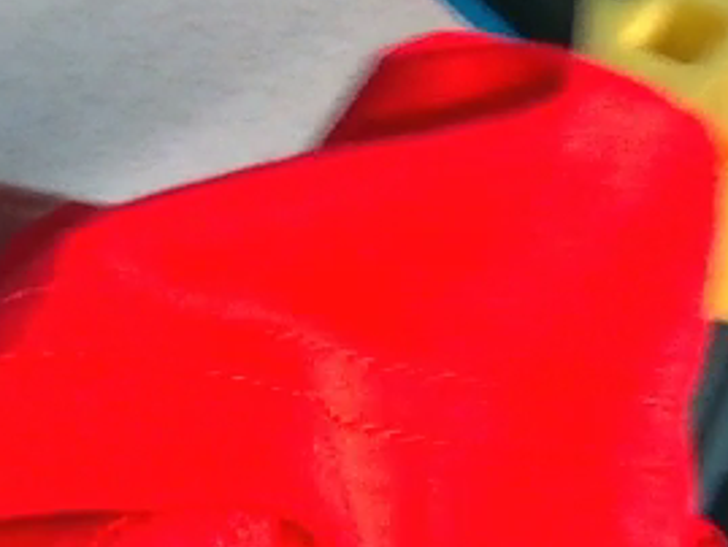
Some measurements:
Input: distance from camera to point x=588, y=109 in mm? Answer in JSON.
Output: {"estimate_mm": 105}
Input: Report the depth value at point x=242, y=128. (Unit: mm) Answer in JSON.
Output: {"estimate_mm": 530}
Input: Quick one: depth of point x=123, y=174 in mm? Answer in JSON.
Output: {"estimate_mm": 467}
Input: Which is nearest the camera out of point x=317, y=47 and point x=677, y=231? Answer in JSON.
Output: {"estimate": "point x=677, y=231"}
